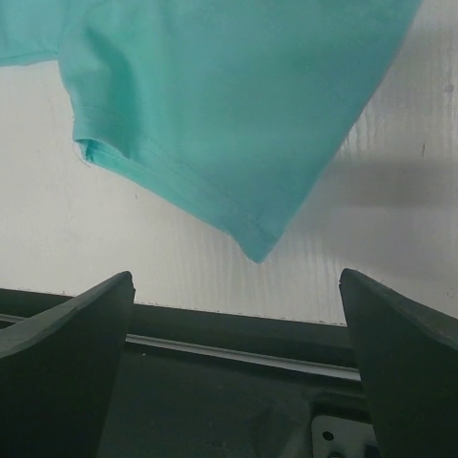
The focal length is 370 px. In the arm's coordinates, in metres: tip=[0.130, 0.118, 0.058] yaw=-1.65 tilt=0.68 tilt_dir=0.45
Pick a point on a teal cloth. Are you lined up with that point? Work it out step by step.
Teal cloth: pixel (220, 104)
Going straight down, the gripper lands at: (271, 243)
Offset right in the picture ≈ -0.026 m
Offset up in the picture ≈ 0.067 m
Picture right, in the arm's axes = (cos(yaw), sin(yaw)) = (cos(-1.65), sin(-1.65)) = (-0.079, -0.997)
Picture up, in the arm's axes = (-sin(yaw), cos(yaw)) = (0.997, -0.079)
Move = offset right × picture right + offset up × picture up = -0.026 × (-0.079, -0.997) + 0.067 × (0.997, -0.079) = (0.069, 0.021) m
New position = tip + move = (0.130, 0.118) + (0.069, 0.021) = (0.199, 0.139) m
Length of the move = √(0.069² + 0.021²) = 0.072 m
Lined up (within 0.02 m)? 0.072 ≥ 0.02, so no
